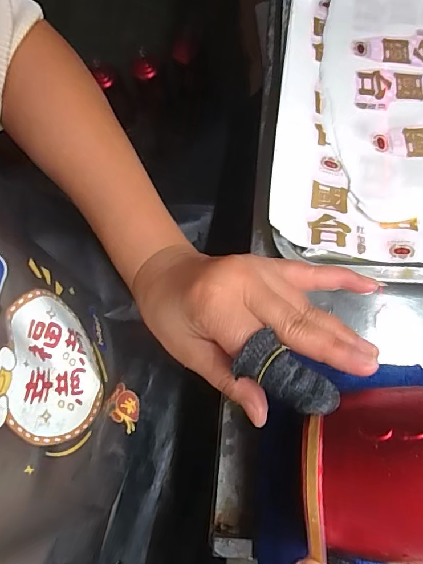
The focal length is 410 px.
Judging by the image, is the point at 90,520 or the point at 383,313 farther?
the point at 383,313

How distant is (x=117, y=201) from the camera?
28.8 cm

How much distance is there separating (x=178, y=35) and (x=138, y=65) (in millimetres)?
884

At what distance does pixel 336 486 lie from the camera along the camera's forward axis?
18.3cm

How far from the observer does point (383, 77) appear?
375 mm

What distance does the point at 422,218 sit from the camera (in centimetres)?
31.6

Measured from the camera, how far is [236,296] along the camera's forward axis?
217 mm

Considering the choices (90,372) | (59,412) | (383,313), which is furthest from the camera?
(383,313)

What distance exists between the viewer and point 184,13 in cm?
172.7

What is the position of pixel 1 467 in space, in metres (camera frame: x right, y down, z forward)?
(-0.096, 0.089, 0.203)

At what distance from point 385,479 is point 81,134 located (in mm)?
284

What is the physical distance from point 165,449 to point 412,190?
28.7cm

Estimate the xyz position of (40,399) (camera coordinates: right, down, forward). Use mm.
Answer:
(-91, 66, 235)

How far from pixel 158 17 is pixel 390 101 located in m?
1.756

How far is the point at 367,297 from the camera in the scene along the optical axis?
302mm

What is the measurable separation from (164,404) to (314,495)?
0.164m

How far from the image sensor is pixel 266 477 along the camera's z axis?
245 mm

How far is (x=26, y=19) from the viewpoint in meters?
0.305

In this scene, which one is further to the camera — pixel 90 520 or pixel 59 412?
pixel 59 412

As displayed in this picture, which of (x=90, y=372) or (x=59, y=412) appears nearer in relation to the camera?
(x=59, y=412)

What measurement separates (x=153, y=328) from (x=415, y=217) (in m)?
0.224

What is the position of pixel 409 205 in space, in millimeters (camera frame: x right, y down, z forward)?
(165, -61, 321)

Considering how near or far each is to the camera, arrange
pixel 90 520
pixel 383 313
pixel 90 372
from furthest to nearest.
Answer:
pixel 383 313, pixel 90 372, pixel 90 520
